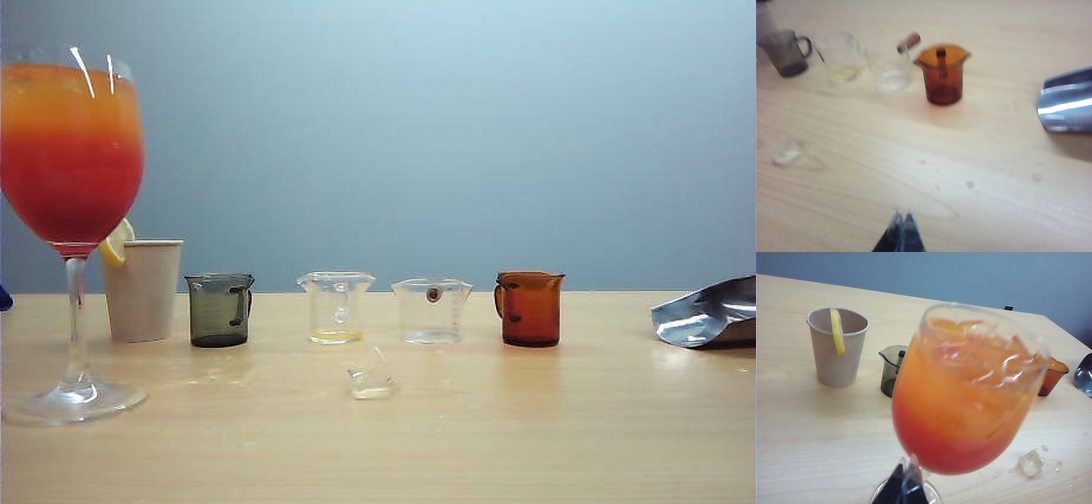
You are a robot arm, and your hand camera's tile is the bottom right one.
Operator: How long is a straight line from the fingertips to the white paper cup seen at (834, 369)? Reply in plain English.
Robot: 253mm away.
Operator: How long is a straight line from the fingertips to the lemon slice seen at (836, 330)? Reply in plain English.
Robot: 200mm away.
